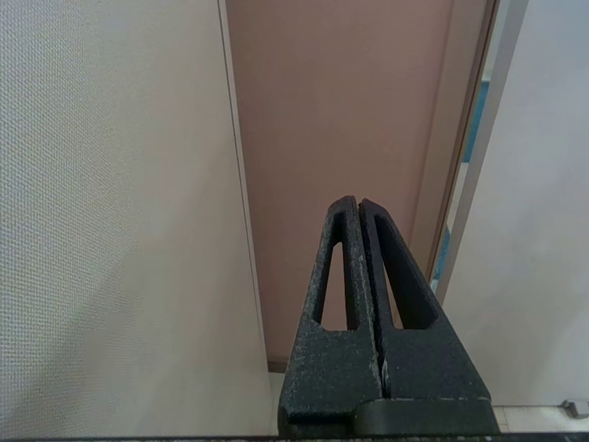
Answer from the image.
The z-distance from the camera to point x=362, y=62 is 51.8 centimetres.
In this image, the depth of the pinkish panel located at x=346, y=110 is roughly 55.9 centimetres.
In the real scene, point x=545, y=96 and point x=136, y=178 are separated by 43.9 centimetres, point to point.
Seen from the camera, point x=136, y=178 lies at a depth of 30.2 centimetres.
Of point x=554, y=81 and point x=122, y=369, the camera is closer to point x=122, y=369.
In camera coordinates, point x=346, y=116 has a depth of 56.4 centimetres.
